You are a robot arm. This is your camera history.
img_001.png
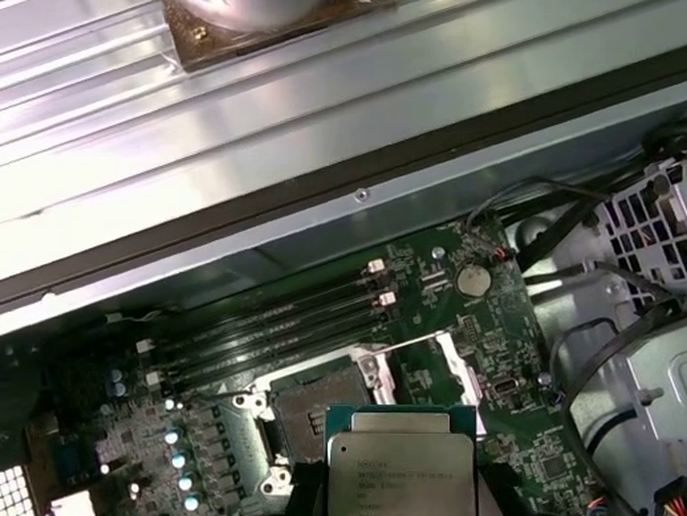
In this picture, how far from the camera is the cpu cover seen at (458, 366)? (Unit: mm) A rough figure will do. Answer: 314 millimeters
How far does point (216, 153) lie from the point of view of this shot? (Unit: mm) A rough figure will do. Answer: 373 millimeters
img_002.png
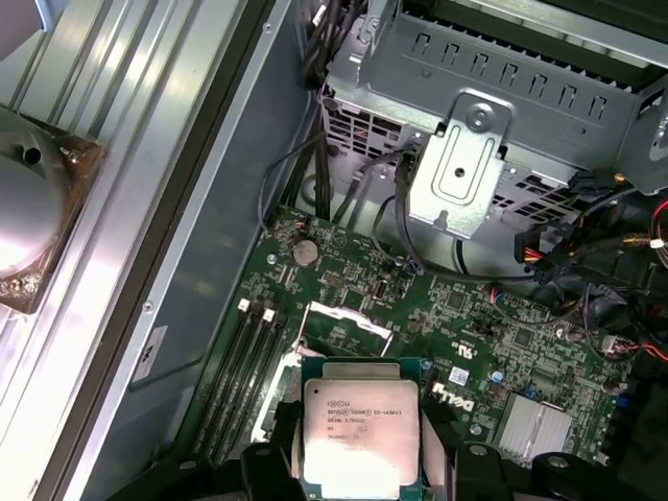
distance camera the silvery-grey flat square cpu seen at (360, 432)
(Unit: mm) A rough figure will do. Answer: 145 millimeters
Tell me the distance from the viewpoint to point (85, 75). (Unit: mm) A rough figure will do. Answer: 375 millimeters
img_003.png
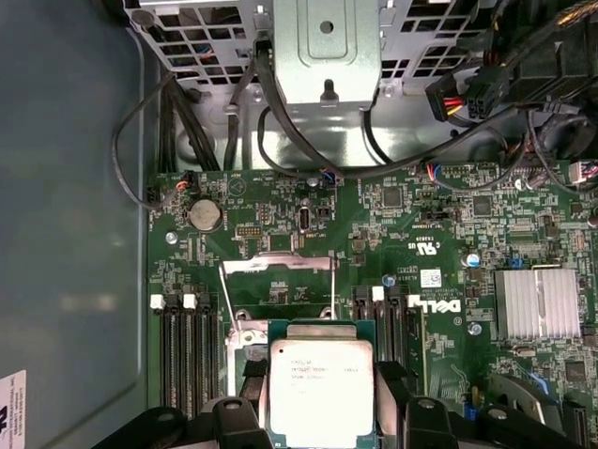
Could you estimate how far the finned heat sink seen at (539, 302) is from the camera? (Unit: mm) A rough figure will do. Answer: 222 millimeters
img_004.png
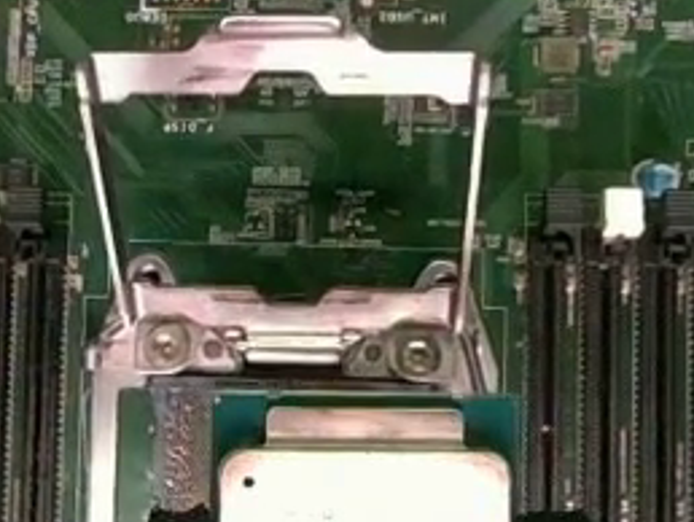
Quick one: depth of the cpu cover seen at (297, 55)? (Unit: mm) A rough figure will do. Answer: 200 millimeters
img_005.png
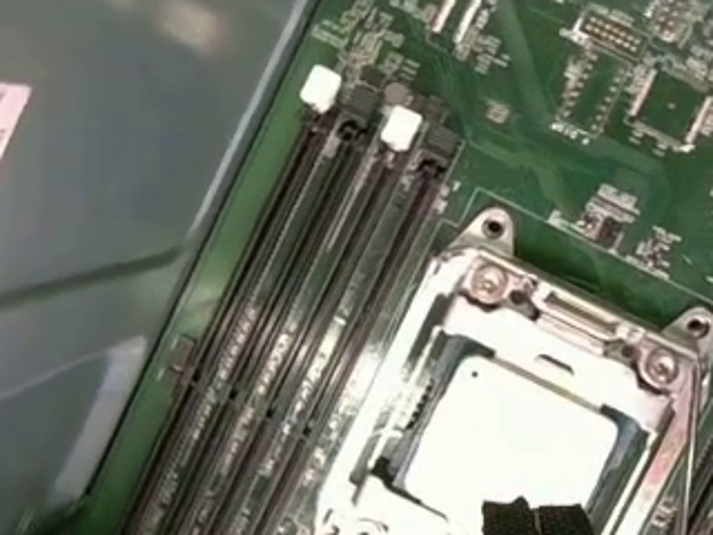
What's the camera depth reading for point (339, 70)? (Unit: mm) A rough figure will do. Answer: 217 millimeters
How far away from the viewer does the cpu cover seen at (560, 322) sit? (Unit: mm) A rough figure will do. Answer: 209 millimeters
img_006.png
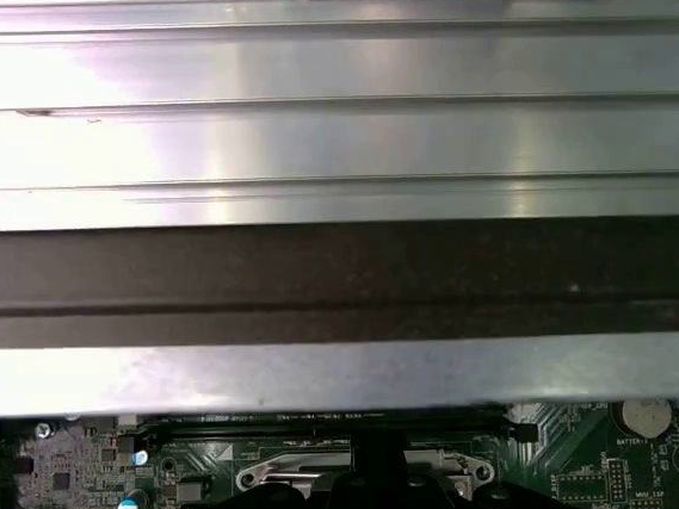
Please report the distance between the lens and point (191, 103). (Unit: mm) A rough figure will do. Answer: 233 millimeters
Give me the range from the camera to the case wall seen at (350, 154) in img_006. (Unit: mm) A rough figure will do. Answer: 228 millimeters
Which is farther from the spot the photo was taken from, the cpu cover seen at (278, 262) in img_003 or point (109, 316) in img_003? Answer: the cpu cover seen at (278, 262) in img_003
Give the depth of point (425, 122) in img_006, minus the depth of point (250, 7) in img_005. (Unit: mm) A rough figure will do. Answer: 45 millimeters
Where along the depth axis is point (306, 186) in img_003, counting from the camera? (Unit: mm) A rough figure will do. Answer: 247 millimeters
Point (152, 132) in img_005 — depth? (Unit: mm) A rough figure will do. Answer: 170 millimeters
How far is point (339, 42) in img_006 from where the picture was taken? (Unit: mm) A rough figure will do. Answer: 235 millimeters
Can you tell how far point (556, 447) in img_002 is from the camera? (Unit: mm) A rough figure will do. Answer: 302 millimeters
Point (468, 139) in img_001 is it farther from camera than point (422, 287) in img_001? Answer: no
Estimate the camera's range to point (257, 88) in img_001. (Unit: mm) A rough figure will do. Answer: 377 millimeters
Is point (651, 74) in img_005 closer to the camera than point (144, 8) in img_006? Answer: yes
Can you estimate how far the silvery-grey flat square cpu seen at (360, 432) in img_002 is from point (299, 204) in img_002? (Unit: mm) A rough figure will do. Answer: 234 millimeters
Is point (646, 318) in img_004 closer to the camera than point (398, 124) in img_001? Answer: yes
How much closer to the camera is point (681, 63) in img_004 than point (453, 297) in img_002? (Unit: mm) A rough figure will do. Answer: 120 millimeters
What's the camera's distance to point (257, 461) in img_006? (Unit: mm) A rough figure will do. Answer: 186 millimeters
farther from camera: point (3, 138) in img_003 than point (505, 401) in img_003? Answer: no
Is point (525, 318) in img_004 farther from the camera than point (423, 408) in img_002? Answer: yes
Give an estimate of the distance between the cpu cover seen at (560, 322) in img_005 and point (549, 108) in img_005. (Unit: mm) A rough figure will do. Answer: 52 millimeters
